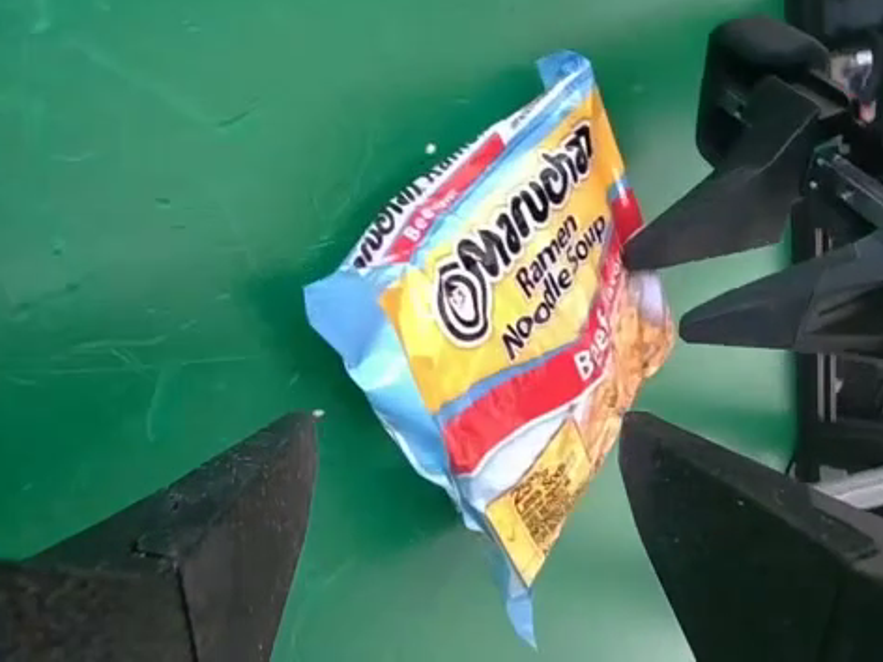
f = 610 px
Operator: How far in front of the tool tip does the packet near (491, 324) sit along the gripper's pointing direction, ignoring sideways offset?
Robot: 4.9 centimetres
